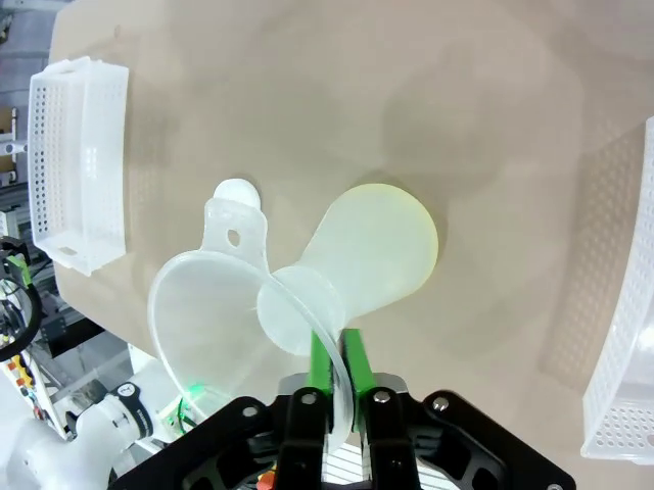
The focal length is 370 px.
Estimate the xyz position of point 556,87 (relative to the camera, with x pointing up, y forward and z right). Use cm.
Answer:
(13.1, 23.5, 18.1)

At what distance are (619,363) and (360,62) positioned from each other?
1.073 feet

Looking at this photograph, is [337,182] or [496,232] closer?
[496,232]

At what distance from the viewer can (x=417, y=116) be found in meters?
0.288

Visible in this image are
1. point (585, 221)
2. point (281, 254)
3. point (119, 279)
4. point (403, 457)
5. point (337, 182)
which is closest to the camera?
point (403, 457)

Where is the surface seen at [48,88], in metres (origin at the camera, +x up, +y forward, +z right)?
(0.263, 0.427, -0.452)

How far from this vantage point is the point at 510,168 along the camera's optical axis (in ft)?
0.881

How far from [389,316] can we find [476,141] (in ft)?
0.586

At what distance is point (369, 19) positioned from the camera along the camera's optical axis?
278 mm

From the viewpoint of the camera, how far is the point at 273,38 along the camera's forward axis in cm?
31.7

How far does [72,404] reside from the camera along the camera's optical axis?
218.7 centimetres

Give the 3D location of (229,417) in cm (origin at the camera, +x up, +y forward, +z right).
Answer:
(-4.5, 9.1, -2.7)

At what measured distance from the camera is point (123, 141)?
0.433 m

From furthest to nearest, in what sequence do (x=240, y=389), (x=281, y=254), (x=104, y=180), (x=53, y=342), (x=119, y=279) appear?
1. (x=53, y=342)
2. (x=119, y=279)
3. (x=104, y=180)
4. (x=281, y=254)
5. (x=240, y=389)

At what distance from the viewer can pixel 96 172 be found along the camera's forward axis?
40.4cm

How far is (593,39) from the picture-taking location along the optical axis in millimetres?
208

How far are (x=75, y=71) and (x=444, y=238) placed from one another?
51.6 cm

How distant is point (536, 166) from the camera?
10.19 inches

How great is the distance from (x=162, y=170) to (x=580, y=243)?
1.482 ft

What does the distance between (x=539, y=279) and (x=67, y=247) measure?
2.072 ft

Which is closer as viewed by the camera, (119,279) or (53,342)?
(119,279)

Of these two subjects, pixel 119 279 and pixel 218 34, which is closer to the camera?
pixel 218 34

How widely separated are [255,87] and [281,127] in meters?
0.052
